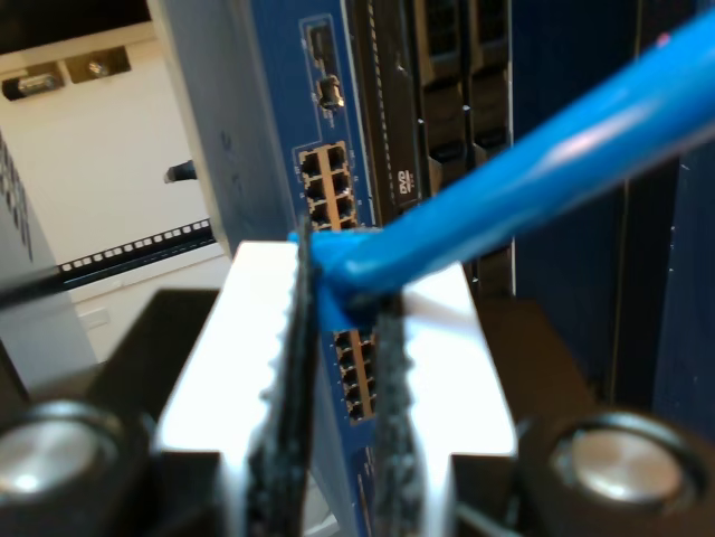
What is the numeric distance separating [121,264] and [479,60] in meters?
0.898

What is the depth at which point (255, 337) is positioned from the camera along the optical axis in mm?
84

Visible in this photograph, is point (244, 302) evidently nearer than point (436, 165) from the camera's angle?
Yes

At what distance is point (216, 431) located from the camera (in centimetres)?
6.8

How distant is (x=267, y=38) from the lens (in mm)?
274

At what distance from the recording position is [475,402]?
0.073 meters

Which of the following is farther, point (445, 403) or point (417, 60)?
point (417, 60)

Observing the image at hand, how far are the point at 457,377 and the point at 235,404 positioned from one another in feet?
0.081

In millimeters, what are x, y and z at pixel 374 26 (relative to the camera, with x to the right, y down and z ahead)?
(4, -100, 286)

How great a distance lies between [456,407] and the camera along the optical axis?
0.236 feet

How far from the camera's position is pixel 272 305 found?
9.1 cm

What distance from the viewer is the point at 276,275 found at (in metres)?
0.098

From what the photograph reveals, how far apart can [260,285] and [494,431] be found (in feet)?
0.134

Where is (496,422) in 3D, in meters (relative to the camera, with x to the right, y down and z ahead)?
(0.013, 0.016, 0.070)

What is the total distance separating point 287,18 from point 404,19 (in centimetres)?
5.0

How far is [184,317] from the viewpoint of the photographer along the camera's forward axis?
89 millimetres
